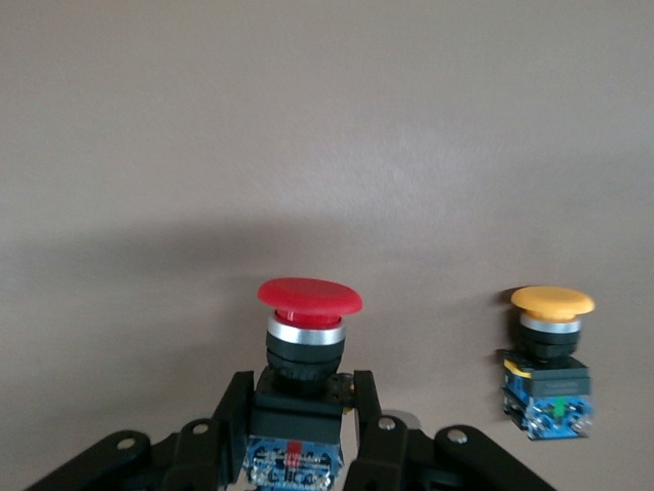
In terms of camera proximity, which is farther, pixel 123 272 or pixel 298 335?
pixel 123 272

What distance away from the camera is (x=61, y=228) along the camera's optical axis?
8.22 inches

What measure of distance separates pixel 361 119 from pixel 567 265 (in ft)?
0.475

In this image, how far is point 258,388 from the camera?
14.1 centimetres

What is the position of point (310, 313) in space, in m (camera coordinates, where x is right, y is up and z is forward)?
(-0.006, -0.024, 0.138)

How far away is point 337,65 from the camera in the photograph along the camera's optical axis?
21.1 cm

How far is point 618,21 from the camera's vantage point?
8.60 inches

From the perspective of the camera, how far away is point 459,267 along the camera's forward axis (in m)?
0.224

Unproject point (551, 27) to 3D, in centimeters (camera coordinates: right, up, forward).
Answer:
(12.4, 12.0, 21.6)

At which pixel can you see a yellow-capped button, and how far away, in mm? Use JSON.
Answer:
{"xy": [550, 359], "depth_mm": 207}

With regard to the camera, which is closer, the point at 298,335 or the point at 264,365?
the point at 298,335

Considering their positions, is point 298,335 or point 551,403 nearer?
point 298,335

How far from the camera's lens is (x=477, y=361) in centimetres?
22.9

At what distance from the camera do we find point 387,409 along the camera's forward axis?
0.228 meters

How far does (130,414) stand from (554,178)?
0.272 m

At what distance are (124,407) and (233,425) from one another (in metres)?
0.129

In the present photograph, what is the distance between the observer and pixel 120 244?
0.693 ft
